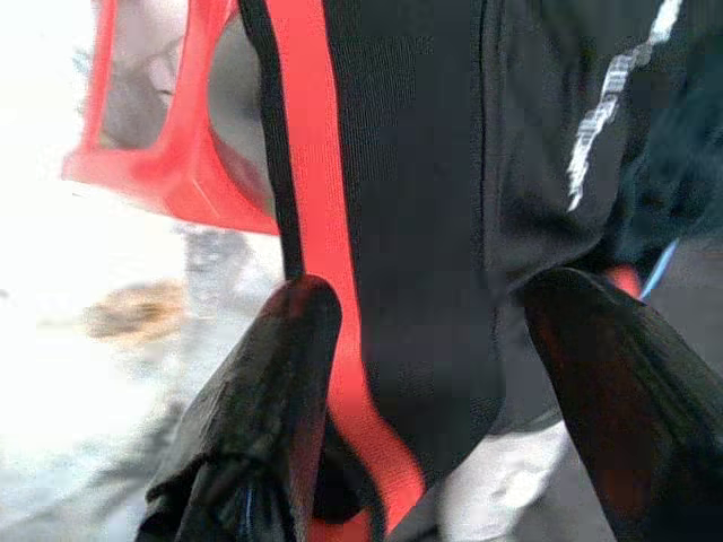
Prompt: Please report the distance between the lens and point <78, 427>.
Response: 79.7 centimetres

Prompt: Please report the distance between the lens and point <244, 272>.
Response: 89.5 centimetres

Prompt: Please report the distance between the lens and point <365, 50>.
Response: 11.8 centimetres

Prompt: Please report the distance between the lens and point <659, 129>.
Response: 23.9 centimetres

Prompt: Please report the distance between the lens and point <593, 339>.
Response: 7.6 centimetres

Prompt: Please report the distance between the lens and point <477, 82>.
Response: 14.0 centimetres

